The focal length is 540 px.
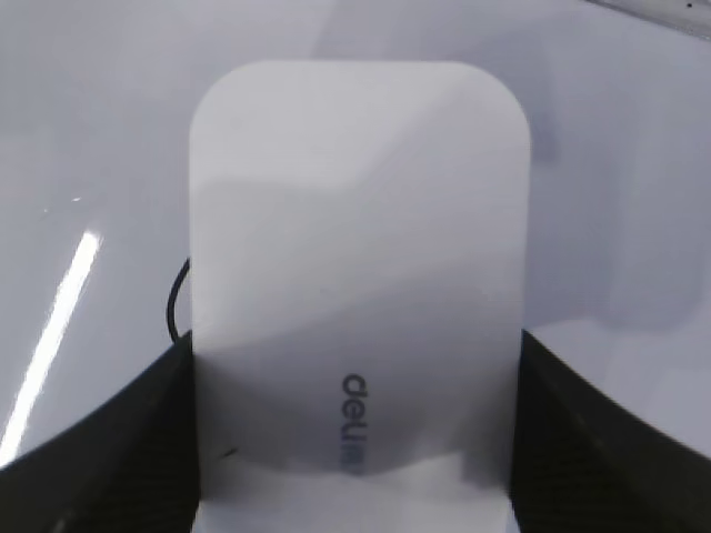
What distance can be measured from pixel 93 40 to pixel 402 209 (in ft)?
0.416

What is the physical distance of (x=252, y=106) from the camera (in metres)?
0.097

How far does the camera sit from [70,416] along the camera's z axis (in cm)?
16.8

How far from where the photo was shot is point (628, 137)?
151mm

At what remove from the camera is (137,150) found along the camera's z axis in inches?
6.56

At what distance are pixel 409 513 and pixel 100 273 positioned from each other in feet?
0.384

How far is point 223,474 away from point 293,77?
0.244ft

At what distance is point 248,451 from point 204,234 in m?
0.041

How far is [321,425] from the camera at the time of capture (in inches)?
3.97

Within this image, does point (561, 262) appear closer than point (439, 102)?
No

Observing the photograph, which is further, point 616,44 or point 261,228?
point 616,44

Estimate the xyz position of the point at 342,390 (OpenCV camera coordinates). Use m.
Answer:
(-0.003, 0.027, 0.101)

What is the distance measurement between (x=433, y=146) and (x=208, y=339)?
0.179 feet

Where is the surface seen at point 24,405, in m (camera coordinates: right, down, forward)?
(-0.103, 0.049, 0.170)

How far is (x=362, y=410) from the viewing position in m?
0.101

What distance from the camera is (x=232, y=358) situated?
0.101 meters

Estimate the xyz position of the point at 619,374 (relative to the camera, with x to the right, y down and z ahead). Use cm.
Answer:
(7.1, 3.5, 14.9)

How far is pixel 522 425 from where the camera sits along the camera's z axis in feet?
0.322

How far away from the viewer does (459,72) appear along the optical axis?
0.096 meters

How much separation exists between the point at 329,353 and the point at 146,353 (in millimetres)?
89
